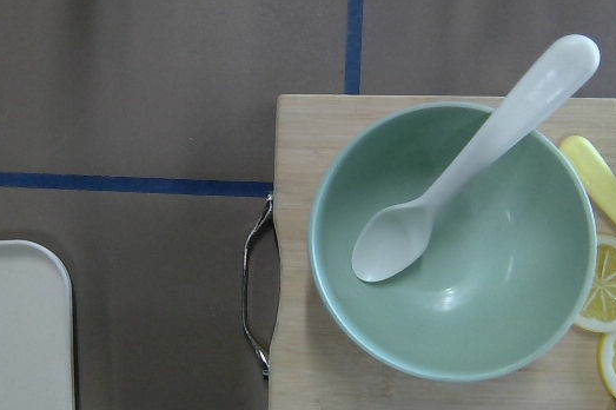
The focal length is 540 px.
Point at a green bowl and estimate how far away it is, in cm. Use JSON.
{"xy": [496, 291], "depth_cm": 29.6}
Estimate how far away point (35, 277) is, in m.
0.360
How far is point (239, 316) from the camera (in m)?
0.354
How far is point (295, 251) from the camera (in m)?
0.339
